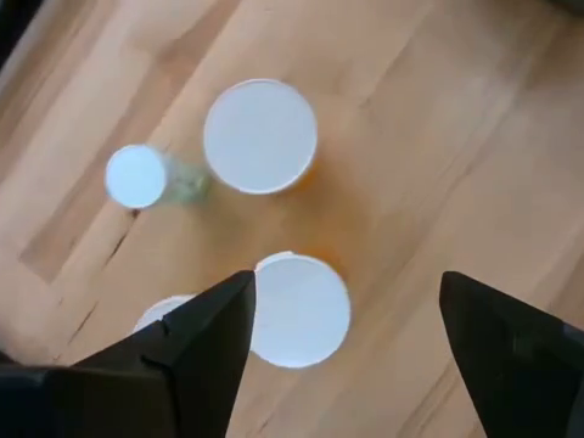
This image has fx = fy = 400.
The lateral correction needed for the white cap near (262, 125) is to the left.
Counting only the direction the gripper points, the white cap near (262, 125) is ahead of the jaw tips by 6.0 cm.
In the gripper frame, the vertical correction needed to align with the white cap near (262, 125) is 3.8 cm up.
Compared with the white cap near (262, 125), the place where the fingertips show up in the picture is lower.
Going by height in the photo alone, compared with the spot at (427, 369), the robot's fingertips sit higher.
